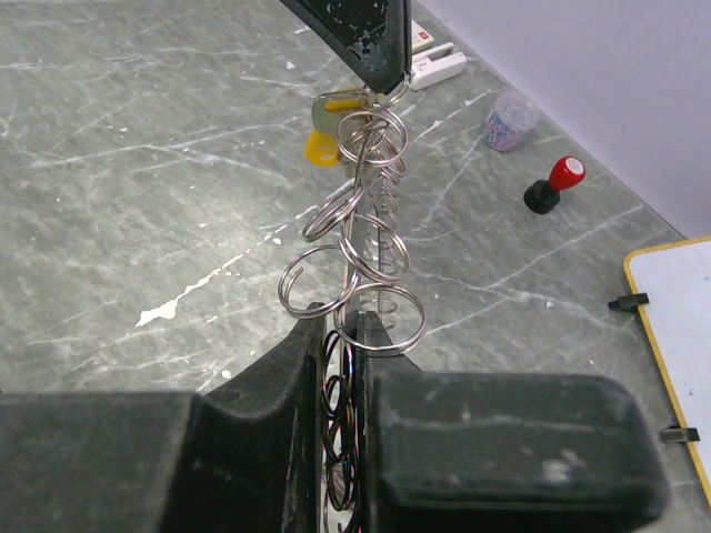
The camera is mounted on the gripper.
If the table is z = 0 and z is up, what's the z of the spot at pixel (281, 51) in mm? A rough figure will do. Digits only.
0
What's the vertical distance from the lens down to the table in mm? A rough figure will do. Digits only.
405
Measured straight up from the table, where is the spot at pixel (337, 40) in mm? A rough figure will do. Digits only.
310
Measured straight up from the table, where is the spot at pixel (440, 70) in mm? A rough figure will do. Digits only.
23
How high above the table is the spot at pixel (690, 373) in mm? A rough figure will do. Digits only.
39
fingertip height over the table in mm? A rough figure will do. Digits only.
267
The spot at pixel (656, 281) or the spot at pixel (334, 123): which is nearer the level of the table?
spot at pixel (656, 281)
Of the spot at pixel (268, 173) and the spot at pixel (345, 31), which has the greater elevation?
spot at pixel (345, 31)
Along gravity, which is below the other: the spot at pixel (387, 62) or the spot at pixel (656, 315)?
spot at pixel (656, 315)
